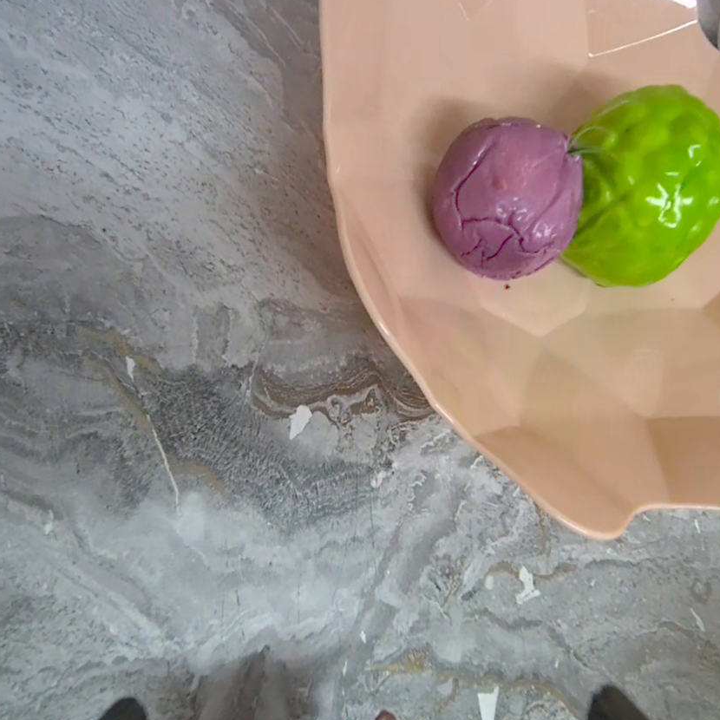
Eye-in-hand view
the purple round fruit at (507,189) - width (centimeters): 5.6
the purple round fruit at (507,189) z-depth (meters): 0.212
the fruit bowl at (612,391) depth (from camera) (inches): 10.3
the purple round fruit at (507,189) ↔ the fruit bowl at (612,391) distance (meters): 0.102
